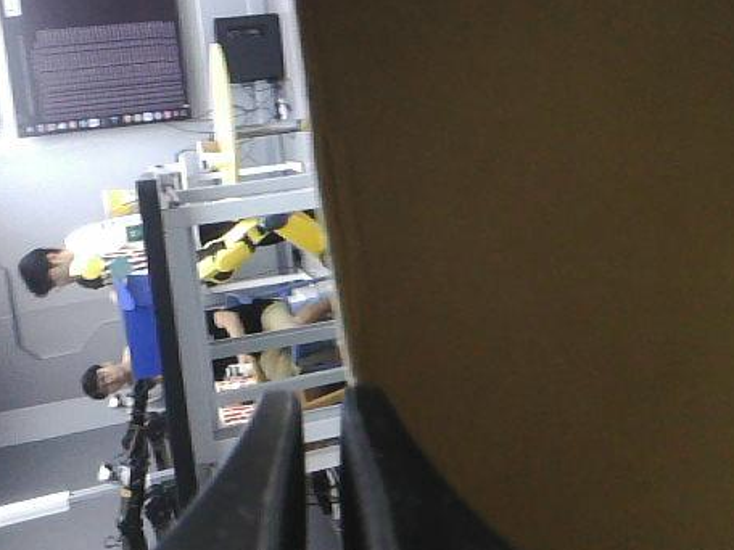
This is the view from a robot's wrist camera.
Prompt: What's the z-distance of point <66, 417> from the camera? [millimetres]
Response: about 5105 mm

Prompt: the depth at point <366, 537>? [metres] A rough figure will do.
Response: about 0.08 m

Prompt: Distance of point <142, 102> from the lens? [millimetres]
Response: about 5061 mm

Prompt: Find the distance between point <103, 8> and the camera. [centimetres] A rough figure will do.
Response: about 487 cm

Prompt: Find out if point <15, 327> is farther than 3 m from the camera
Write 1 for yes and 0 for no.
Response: 1

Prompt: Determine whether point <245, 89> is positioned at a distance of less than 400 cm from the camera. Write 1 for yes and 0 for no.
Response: 0

